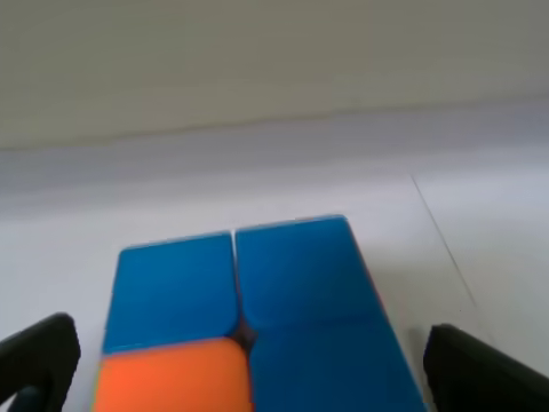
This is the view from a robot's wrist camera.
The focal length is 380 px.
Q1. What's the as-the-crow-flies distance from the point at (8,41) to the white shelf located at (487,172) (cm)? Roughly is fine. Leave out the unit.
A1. 24

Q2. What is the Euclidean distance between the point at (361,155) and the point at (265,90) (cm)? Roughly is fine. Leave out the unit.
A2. 6

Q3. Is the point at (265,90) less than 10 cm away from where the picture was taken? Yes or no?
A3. No.

